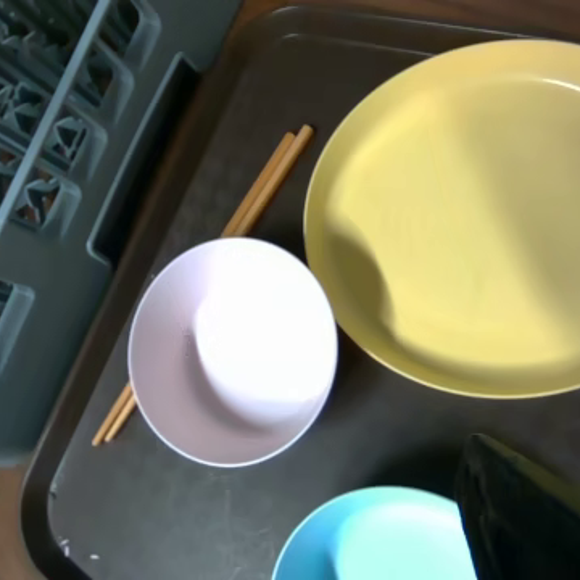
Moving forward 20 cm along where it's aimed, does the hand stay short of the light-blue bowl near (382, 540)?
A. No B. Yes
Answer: A
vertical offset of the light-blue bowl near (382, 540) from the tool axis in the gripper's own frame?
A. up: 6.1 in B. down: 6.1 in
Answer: B
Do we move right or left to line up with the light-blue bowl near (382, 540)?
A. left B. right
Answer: B
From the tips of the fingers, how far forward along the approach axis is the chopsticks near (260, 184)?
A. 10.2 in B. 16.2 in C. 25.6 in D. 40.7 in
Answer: A
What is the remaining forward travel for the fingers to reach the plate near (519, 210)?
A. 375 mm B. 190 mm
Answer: B
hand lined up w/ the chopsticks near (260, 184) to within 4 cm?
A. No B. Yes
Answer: B
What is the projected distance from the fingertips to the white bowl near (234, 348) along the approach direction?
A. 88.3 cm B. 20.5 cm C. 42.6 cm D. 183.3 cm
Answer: B
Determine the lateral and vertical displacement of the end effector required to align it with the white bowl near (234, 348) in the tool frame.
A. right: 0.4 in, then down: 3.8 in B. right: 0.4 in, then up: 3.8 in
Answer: A
